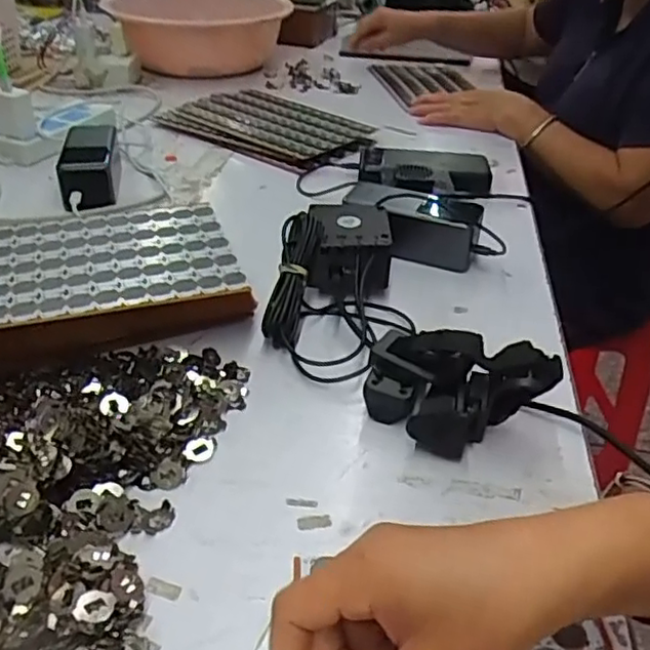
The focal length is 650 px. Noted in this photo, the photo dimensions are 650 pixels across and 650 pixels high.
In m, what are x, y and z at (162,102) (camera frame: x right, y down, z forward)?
(-0.254, -0.348, 1.018)

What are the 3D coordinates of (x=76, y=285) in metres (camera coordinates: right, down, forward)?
(-0.179, -0.028, 0.471)

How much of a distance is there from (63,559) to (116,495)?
54 millimetres

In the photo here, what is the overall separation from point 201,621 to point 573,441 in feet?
0.866

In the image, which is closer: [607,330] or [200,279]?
[200,279]

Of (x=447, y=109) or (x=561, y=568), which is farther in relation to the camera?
(x=447, y=109)

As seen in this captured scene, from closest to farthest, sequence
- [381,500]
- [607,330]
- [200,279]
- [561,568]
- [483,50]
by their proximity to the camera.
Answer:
1. [561,568]
2. [381,500]
3. [200,279]
4. [607,330]
5. [483,50]

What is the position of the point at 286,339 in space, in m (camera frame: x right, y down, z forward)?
(-0.030, 0.011, 0.501)

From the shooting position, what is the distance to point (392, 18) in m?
1.149

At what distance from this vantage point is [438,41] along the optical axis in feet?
3.935

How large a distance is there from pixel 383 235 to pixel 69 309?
0.833 ft

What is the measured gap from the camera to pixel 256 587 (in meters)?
0.348

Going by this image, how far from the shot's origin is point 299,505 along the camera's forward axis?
0.392 m

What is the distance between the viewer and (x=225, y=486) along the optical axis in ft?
1.321

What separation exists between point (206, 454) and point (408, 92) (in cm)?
84.7

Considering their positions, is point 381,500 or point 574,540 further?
point 381,500

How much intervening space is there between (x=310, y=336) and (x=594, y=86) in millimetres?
554

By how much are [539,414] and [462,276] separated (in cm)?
18.7

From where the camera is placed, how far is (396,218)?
609 millimetres

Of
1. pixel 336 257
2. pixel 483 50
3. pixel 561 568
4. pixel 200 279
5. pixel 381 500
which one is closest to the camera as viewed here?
pixel 561 568

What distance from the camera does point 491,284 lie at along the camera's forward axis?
0.602m

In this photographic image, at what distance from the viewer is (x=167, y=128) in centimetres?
90.9

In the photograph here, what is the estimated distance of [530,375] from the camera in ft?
1.294
